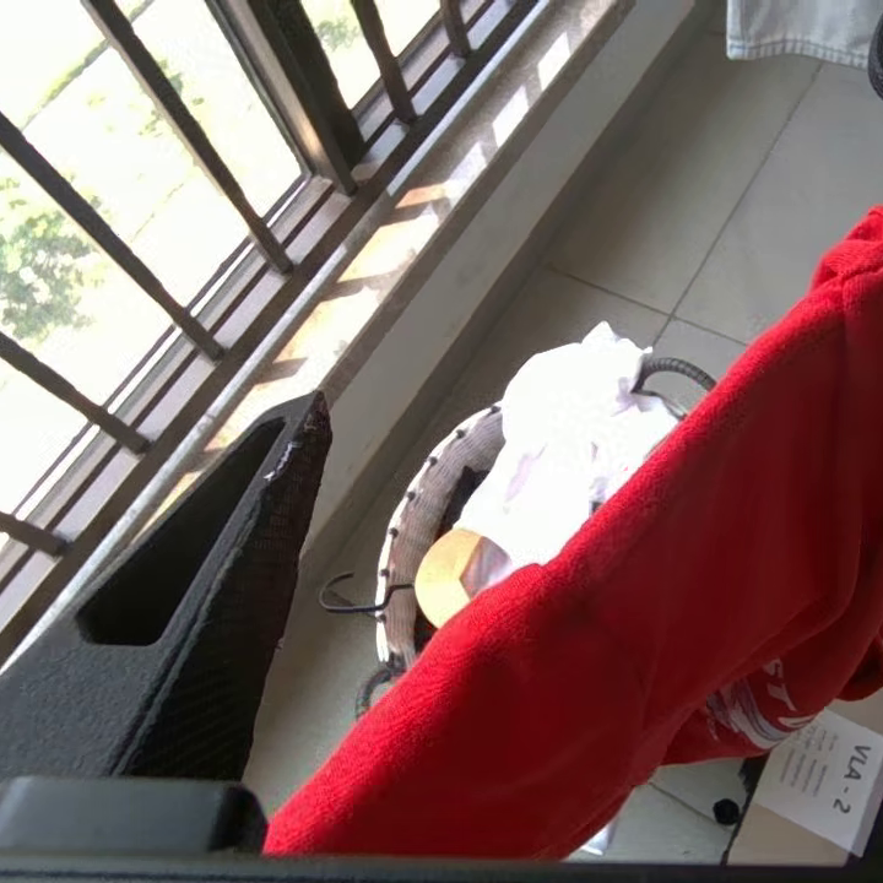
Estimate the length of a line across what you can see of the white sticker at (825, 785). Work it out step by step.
Physical size ≈ 10.0 cm
Edge pixels: (805, 826), (856, 723)
Apparent size = sqrt((856 - 805)^2 + (826 - 723)^2) = 115 px
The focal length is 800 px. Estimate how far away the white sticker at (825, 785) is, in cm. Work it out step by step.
Distance = focal length * physical size / apparent size = 800 * 10.0 / 115 = 69.6 cm
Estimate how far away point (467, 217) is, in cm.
103.4
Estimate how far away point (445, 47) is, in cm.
103.4
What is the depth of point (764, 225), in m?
1.27
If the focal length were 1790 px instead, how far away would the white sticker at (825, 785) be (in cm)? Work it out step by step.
Distance = focal length * physical size / apparent size = 1790 * 10.0 / 115 = 155.7 cm
